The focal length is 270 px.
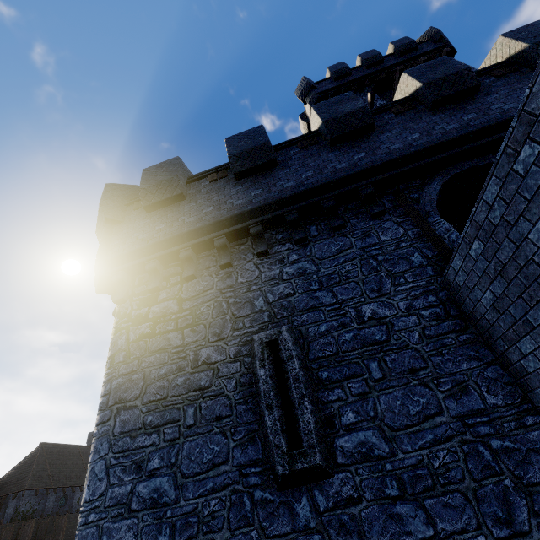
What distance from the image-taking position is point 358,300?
5.54 m

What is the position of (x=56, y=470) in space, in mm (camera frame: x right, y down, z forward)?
(-27642, 26000, 35031)

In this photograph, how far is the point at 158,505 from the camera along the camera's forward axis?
4.39 metres

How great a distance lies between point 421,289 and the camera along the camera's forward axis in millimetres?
5328

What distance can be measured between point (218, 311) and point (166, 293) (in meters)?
1.70

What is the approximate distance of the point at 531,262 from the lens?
3164 mm

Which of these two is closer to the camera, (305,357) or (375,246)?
(305,357)

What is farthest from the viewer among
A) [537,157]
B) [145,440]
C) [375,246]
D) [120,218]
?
[120,218]

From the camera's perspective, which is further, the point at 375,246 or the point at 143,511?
the point at 375,246

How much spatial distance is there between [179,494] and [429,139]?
9.46 m

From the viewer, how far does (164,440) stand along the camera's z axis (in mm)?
4945

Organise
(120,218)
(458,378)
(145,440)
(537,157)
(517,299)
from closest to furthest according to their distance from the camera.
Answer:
(537,157) → (517,299) → (458,378) → (145,440) → (120,218)

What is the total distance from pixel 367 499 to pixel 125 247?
786 cm

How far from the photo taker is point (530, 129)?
2684 mm

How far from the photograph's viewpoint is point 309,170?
25.1 ft

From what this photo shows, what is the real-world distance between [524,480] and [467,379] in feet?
4.21

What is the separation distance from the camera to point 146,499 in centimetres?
448

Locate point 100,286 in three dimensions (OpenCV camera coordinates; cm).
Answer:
(-479, 47, 764)

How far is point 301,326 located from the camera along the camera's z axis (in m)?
5.54

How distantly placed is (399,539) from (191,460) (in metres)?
3.26

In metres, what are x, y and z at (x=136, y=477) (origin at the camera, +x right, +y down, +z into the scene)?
(-2.33, 3.63, 4.71)

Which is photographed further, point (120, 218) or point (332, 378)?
point (120, 218)

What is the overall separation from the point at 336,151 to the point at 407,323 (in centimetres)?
529
